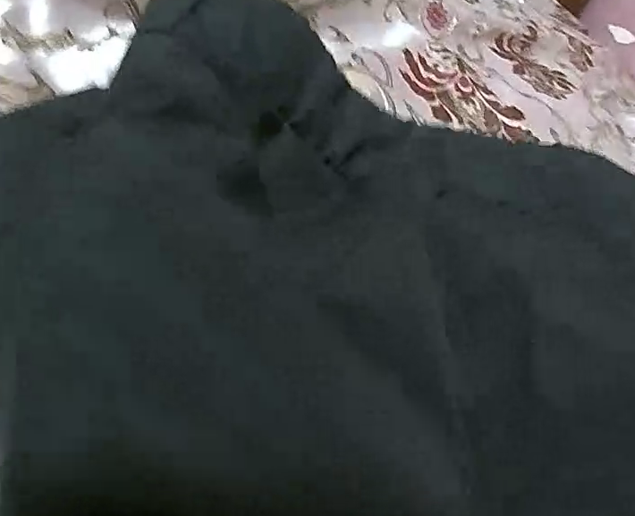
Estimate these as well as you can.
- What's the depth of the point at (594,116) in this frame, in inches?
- 27.4 in.
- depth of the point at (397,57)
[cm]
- 44.6 cm.
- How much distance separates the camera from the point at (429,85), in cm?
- 44.9 cm.
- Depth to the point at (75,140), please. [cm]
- 14.9 cm.
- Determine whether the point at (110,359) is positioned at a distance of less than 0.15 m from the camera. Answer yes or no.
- Yes.
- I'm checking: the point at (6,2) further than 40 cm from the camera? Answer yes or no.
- No.
